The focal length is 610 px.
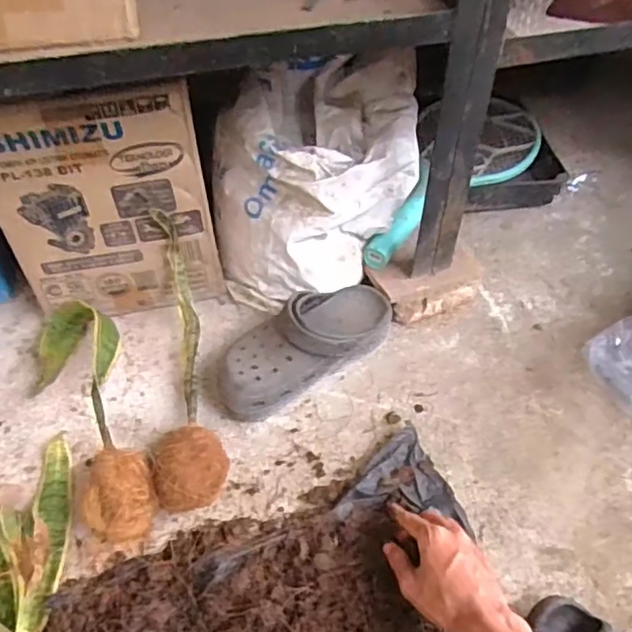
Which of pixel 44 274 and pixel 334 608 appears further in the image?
pixel 44 274

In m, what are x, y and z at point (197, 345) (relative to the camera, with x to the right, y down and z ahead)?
(-0.147, 0.037, 0.761)

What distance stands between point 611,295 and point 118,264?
2.169ft

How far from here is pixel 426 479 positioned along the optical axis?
670 millimetres

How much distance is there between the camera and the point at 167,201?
0.70m

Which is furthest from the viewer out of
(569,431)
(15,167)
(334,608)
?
(569,431)

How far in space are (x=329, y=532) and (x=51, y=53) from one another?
496 millimetres

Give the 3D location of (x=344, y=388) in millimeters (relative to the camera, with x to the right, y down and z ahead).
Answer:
(34, 89, 751)

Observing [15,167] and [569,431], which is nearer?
[15,167]

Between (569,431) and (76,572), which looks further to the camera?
(569,431)

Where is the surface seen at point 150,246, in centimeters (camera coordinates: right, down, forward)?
(-20.2, -8.4, 74.8)

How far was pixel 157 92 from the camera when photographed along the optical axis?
615 mm

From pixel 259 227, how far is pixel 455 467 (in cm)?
36.7

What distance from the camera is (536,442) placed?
0.70 meters

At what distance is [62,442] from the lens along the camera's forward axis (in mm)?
684

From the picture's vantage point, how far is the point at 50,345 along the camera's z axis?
0.78m

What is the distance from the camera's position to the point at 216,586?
570mm

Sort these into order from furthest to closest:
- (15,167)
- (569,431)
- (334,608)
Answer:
(569,431)
(15,167)
(334,608)

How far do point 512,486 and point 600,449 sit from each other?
115 mm

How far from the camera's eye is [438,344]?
0.80 metres

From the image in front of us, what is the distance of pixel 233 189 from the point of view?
780 millimetres

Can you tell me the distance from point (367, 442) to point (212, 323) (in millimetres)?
262

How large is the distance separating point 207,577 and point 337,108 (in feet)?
1.81
